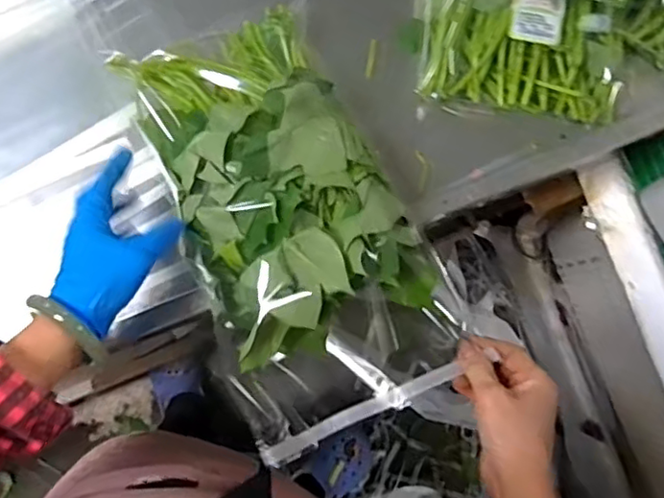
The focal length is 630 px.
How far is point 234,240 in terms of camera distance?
514 mm

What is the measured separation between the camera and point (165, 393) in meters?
1.293

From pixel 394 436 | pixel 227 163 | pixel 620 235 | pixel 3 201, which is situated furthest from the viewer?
pixel 394 436

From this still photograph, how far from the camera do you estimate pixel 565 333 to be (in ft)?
3.813

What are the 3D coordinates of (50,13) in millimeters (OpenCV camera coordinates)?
(-298, -249, 633)

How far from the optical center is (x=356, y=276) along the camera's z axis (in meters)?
0.503

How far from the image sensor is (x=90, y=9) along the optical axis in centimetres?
63.6

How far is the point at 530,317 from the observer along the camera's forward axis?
47.85 inches

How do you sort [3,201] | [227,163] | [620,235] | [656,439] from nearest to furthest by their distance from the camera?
1. [227,163]
2. [3,201]
3. [620,235]
4. [656,439]

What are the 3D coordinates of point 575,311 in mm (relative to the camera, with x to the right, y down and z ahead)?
(421, 106, 1141)

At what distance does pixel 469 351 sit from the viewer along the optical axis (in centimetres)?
54.8

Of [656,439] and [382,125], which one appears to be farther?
[656,439]

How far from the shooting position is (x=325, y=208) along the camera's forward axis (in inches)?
20.68

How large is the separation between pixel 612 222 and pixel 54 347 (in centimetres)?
68.7

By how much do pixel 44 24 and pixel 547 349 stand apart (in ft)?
3.267

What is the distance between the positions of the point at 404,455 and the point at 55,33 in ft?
3.638

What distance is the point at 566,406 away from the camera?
1.199 metres

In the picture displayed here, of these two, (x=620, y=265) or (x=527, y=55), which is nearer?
(x=527, y=55)

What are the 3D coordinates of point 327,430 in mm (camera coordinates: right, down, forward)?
(-5, 155, 553)

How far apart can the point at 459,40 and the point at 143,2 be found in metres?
0.333

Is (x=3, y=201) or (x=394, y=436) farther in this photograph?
(x=394, y=436)

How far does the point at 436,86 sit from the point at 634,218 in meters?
0.354

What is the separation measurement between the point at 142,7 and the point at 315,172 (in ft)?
0.995
